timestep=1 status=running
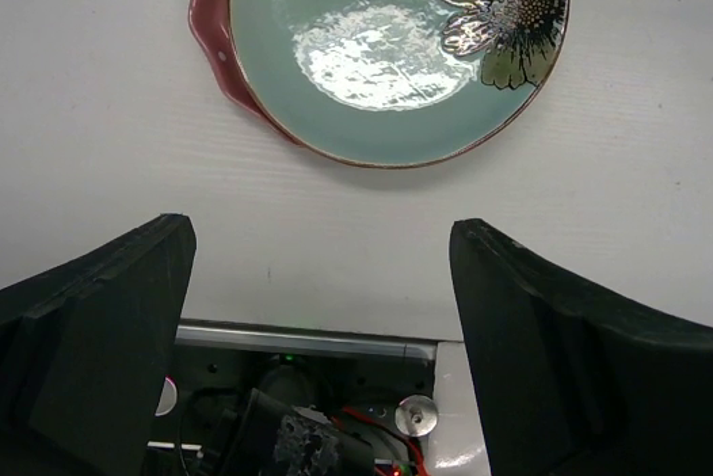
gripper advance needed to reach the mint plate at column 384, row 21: 0.187 m
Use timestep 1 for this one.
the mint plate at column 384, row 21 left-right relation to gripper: Right
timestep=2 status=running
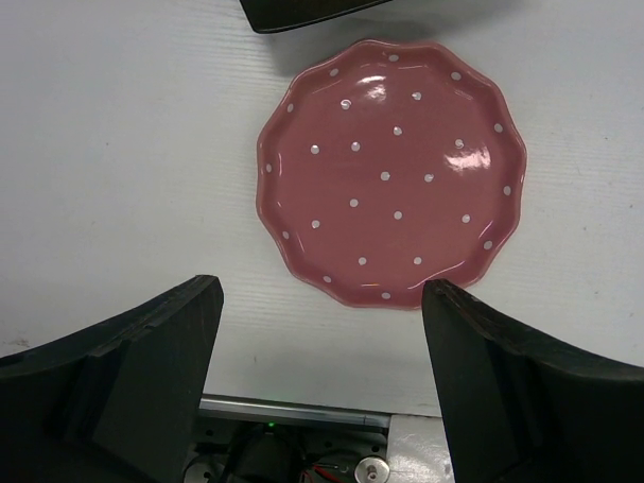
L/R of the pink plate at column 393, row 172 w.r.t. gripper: Right
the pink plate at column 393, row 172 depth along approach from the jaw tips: 0.151 m
